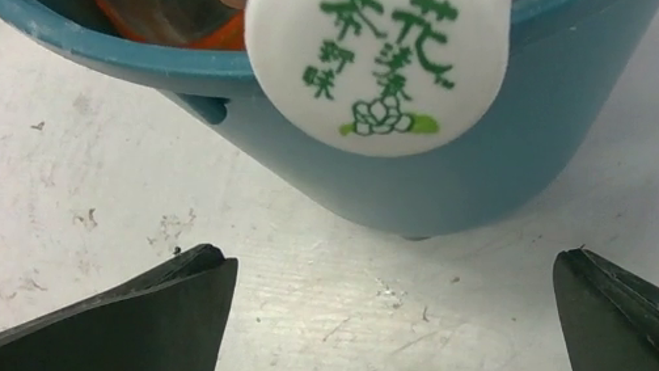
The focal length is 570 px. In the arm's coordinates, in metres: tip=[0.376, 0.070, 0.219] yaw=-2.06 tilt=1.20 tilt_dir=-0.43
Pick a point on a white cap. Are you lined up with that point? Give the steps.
White cap: at (377, 9)
Going straight down, the gripper lands at: (391, 256)
Gap right in the picture: about 0.015 m (as if seen from straight overhead; perspective puts the point's pixel left of the landing spot)
Gap up in the picture: about 0.006 m
Picture right, in the arm's axes = (cos(yaw), sin(yaw)) = (cos(-2.06), sin(-2.06)) = (-0.470, -0.883)
Picture up, in the arm's axes = (-sin(yaw), cos(yaw)) = (0.883, -0.470)
Move = gap right * picture right + gap up * picture up = 0.015 * (-0.470, -0.883) + 0.006 * (0.883, -0.470) = (-0.002, -0.016) m
Target = tip + move = (0.376, 0.070) + (-0.002, -0.016) = (0.374, 0.054) m
Distance to move = sqrt((-0.002)^2 + (-0.016)^2) = 0.016 m
Lined up (within 0.02 m)? 0.016 < 0.02, so yes
